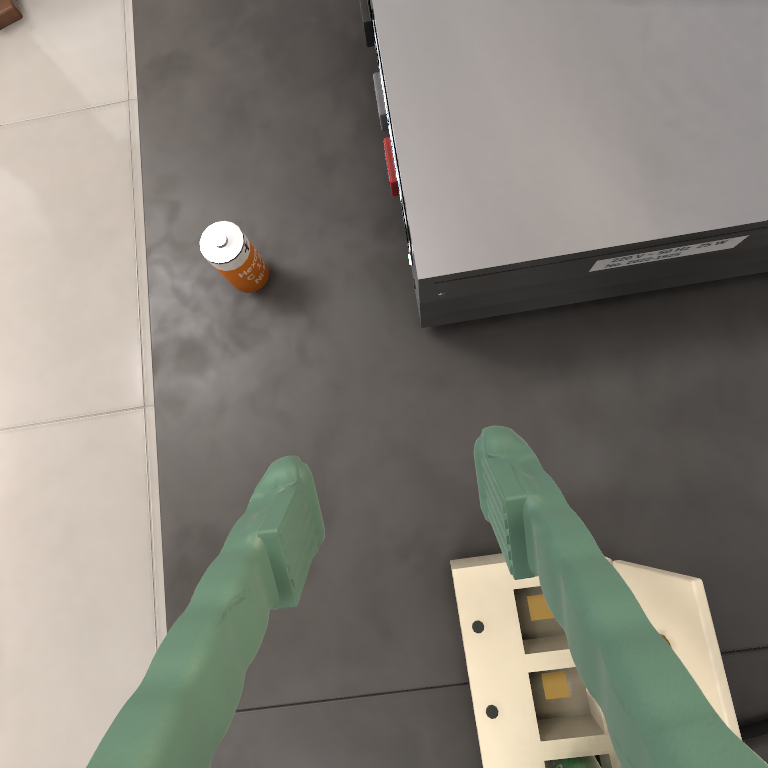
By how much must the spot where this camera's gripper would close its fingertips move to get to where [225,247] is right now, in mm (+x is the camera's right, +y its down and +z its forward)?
(-93, -111, 118)

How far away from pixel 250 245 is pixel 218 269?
0.023 meters

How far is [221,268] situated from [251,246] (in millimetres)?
22

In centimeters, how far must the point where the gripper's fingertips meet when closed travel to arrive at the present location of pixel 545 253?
13.1

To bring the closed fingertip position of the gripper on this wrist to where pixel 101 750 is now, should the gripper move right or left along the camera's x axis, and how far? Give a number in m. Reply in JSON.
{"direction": "left", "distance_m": 0.050}

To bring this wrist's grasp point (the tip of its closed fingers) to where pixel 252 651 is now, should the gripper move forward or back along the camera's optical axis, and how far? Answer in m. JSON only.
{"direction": "back", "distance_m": 0.051}

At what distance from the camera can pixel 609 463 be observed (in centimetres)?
29.7

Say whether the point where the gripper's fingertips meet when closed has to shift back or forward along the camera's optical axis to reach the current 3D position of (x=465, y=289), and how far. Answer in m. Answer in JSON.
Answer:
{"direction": "forward", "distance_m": 0.086}

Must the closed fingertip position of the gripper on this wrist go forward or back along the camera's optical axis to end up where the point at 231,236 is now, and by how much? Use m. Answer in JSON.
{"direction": "forward", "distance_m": 0.119}

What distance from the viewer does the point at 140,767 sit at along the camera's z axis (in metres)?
0.080

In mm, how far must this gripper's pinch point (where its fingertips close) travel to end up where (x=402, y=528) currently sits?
136

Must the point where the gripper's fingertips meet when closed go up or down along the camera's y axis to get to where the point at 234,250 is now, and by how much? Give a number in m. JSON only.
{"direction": "up", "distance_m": 0.110}

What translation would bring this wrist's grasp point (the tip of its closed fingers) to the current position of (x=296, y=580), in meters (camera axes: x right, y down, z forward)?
(-0.029, 0.020, -0.029)

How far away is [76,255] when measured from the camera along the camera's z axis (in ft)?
4.139

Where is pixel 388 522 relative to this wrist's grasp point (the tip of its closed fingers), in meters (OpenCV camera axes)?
(-0.002, 0.046, 0.128)

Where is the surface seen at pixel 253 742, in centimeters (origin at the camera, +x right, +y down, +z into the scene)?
(-7.2, 19.8, 28.6)

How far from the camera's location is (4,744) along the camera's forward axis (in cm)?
106.6

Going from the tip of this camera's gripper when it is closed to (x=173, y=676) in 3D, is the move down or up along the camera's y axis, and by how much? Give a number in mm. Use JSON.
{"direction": "down", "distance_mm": 19}

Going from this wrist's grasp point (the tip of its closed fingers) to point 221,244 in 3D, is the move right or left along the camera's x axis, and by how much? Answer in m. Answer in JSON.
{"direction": "left", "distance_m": 0.095}

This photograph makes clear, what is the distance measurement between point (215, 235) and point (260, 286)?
4.9cm
